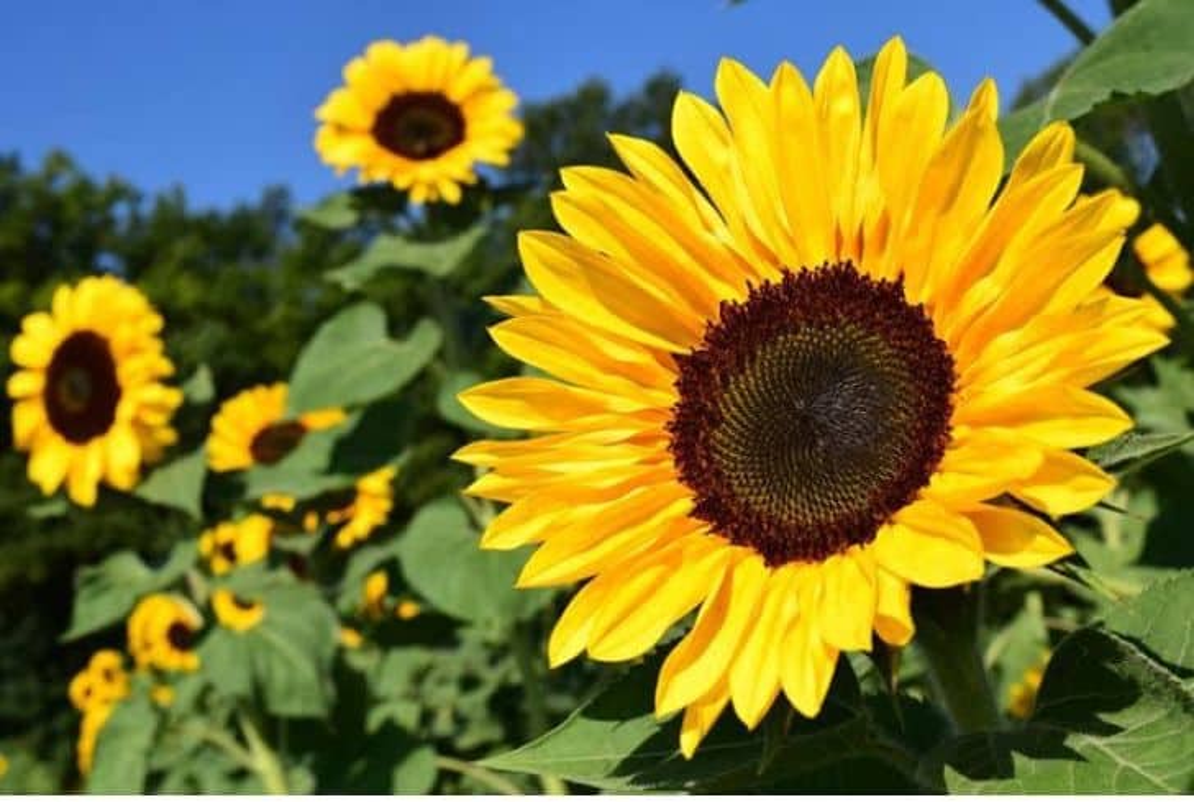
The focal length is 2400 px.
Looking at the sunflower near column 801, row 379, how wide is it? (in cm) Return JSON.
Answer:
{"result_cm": 17.3}
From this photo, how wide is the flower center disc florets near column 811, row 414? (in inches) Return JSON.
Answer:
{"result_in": 2.9}
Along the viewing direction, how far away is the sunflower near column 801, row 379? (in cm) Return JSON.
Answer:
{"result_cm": 60.1}
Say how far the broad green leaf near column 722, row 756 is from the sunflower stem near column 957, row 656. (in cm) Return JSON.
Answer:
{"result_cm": 6.0}
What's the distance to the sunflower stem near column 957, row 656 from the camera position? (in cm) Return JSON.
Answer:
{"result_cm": 56.3}
